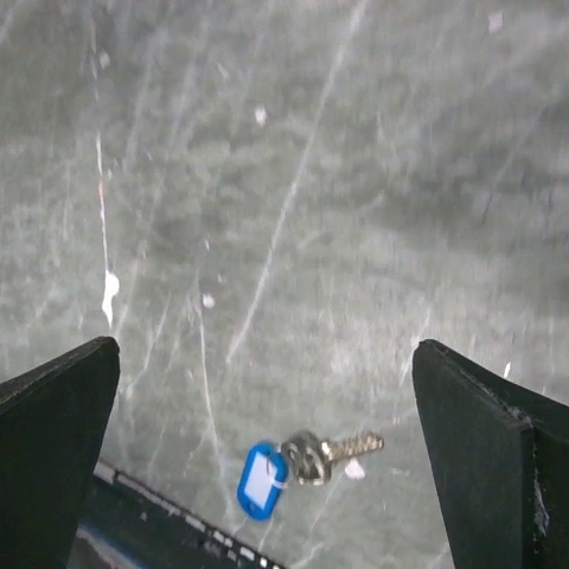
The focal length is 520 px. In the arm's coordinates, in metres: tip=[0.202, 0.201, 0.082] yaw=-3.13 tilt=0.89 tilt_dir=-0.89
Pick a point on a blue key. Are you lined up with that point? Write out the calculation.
Blue key: at (263, 473)
Going straight down, the gripper lands at: (382, 298)
Error right in the image ≈ -0.060 m
Error up in the image ≈ -0.098 m
Image right, in the arm's axes = (cos(yaw), sin(yaw)) = (cos(-3.13), sin(-3.13)) = (-1.000, -0.012)
Image up, in the arm's axes = (-sin(yaw), cos(yaw)) = (0.012, -1.000)
Move = error right × image right + error up × image up = -0.060 × (-1.000, -0.012) + (-0.098) × (0.012, -1.000) = (0.059, 0.099) m
Goal = tip + move = (0.202, 0.201) + (0.059, 0.099) = (0.261, 0.300) m
Length of the move = √(0.059² + 0.099²) = 0.115 m
Lined up (within 0.02 m)? 0.115 ≥ 0.02, so no
